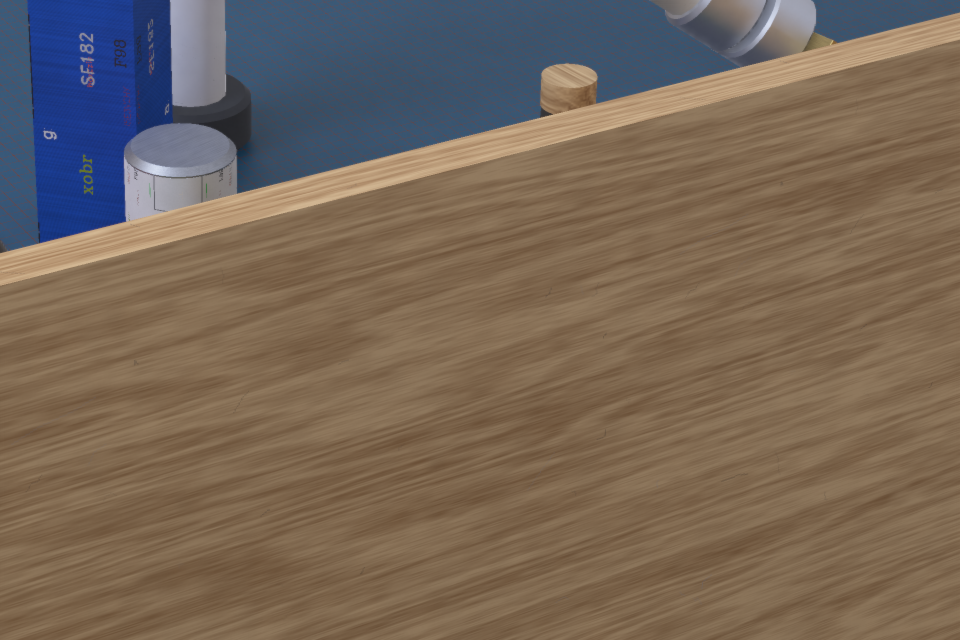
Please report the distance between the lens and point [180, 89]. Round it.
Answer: 196 centimetres.
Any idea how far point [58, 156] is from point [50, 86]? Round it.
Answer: 5 centimetres.
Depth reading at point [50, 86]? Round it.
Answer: 181 centimetres.
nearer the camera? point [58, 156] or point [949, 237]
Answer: Point [949, 237].
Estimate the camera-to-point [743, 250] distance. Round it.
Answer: 113 centimetres.
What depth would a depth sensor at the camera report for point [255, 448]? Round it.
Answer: 104 centimetres.
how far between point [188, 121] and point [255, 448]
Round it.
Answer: 93 centimetres.
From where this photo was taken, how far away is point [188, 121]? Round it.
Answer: 195 centimetres.
